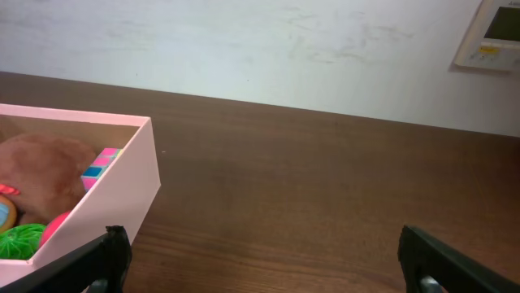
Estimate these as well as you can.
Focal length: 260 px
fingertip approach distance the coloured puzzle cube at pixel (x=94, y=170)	178mm
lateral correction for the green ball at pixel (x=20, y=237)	left
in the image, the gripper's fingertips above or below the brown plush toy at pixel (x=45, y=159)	below
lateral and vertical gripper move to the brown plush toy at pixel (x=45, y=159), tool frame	left by 225mm, down by 57mm
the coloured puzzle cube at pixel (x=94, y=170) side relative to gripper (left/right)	left
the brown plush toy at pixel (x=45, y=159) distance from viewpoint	275mm
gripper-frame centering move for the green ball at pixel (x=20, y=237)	left by 218mm, down by 105mm
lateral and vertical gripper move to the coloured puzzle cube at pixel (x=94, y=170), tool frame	left by 181mm, down by 74mm
